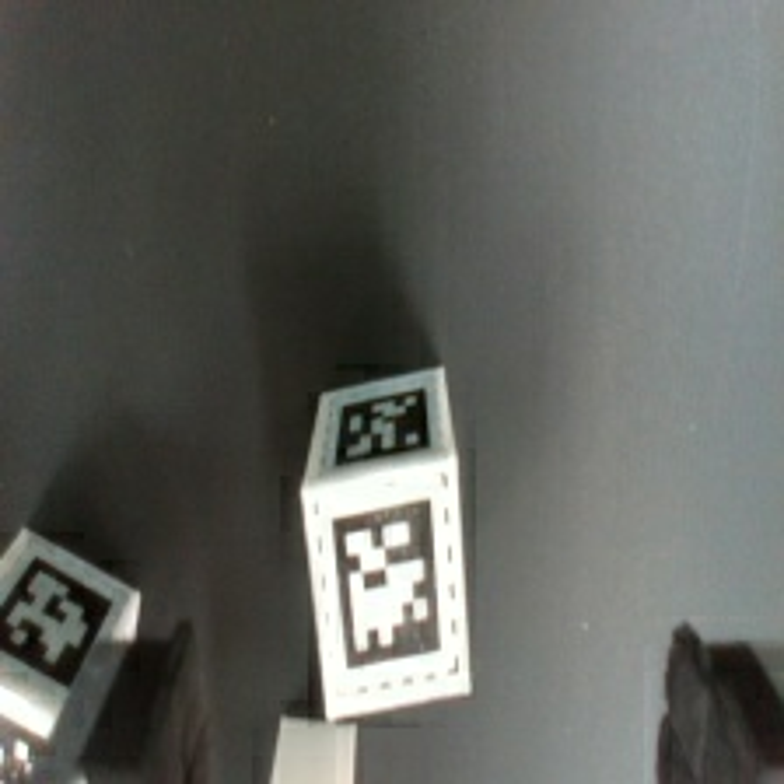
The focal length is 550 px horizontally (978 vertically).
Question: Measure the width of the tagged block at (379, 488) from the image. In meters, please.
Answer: 0.030 m

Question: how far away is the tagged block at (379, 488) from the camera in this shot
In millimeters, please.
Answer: 108 mm

